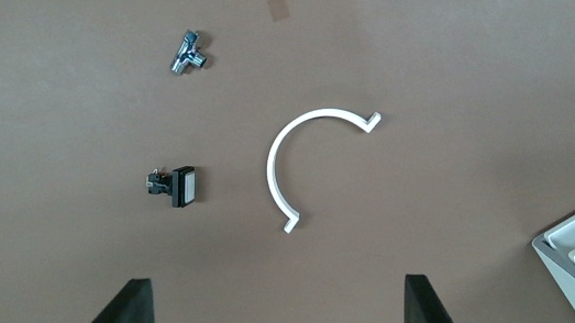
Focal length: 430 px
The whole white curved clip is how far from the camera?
roughly 54.7 cm
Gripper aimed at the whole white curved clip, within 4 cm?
no
